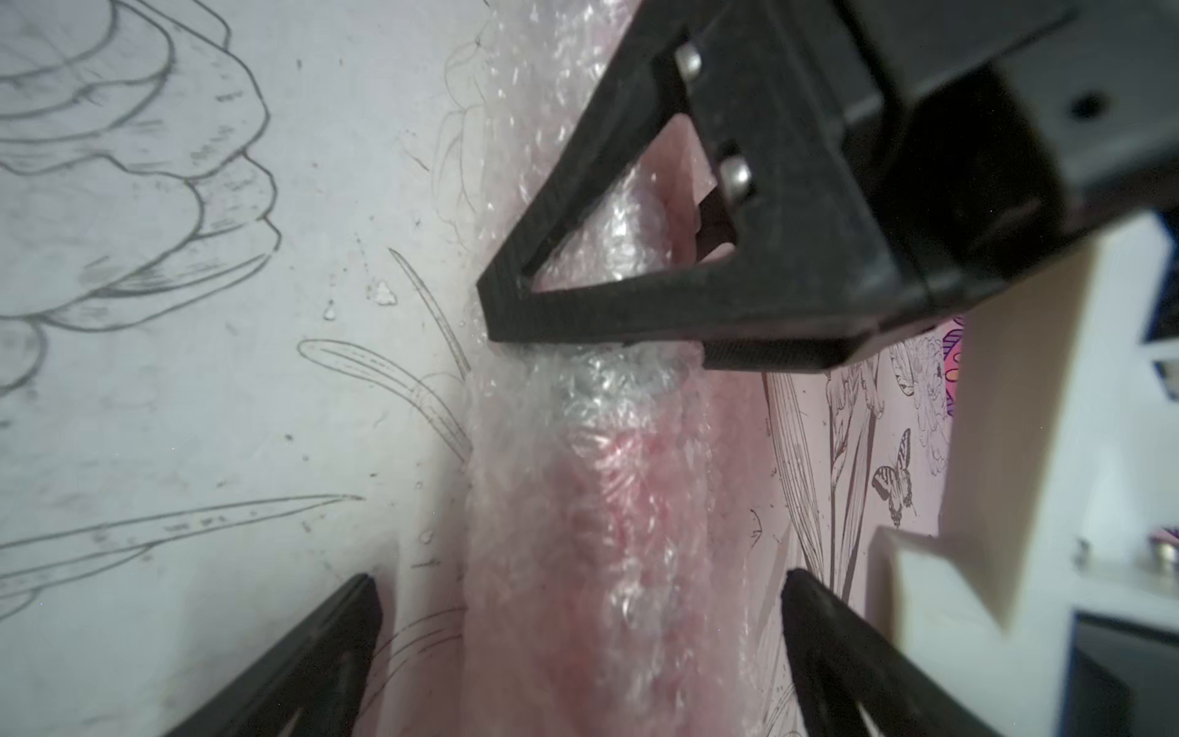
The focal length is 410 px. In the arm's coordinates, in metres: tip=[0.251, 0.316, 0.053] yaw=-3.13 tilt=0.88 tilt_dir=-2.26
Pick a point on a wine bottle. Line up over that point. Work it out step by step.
Wine bottle: at (613, 472)
Where the gripper would land: (583, 598)
Offset right in the image ≈ 0.001 m
Offset up in the image ≈ 0.026 m
Image right, in the arm's axes = (cos(yaw), sin(yaw)) = (cos(-3.13), sin(-3.13)) = (-1.000, -0.012)
Image up, in the arm's axes = (-sin(yaw), cos(yaw)) = (0.012, -1.000)
Move = offset right × image right + offset up × image up = 0.001 × (-1.000, -0.012) + 0.026 × (0.012, -1.000) = (-0.001, -0.026) m
Goal = tip + move = (0.251, 0.316) + (-0.001, -0.026) = (0.250, 0.290) m
Length of the move = √((-0.001)² + (-0.026)²) = 0.026 m
Lined up before the move (within 0.02 m)? 0.026 ≥ 0.02, so no
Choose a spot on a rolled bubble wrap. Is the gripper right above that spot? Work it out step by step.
Rolled bubble wrap: at (594, 543)
Where the gripper would land: (583, 598)
Offset right in the image ≈ -0.002 m
Offset up in the image ≈ 0.012 m
Image right, in the arm's axes = (cos(yaw), sin(yaw)) = (cos(-3.13), sin(-3.13)) = (-1.000, -0.012)
Image up, in the arm's axes = (-sin(yaw), cos(yaw)) = (0.012, -1.000)
Move = offset right × image right + offset up × image up = -0.002 × (-1.000, -0.012) + 0.012 × (0.012, -1.000) = (0.002, -0.012) m
Goal = tip + move = (0.251, 0.316) + (0.002, -0.012) = (0.253, 0.304) m
Length of the move = √(0.002² + (-0.012)²) = 0.012 m
Lined up (within 0.02 m)? 0.012 < 0.02, so yes
